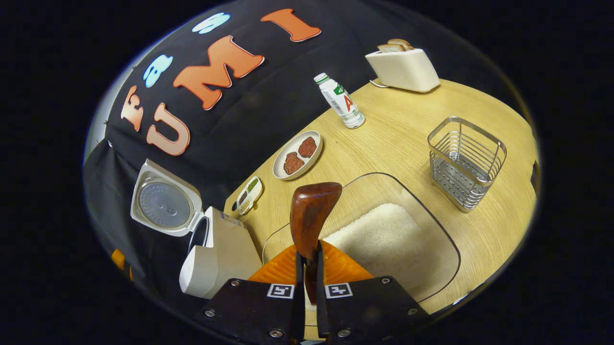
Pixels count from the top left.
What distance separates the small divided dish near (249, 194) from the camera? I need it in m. About 0.565 m.
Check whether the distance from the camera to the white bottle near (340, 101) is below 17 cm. Nope.
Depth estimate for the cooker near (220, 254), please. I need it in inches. About 8.0 in.
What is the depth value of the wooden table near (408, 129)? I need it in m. About 0.277 m.
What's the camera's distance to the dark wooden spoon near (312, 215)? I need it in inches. About 3.6 in.
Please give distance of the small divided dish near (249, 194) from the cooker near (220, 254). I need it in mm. About 376 mm.
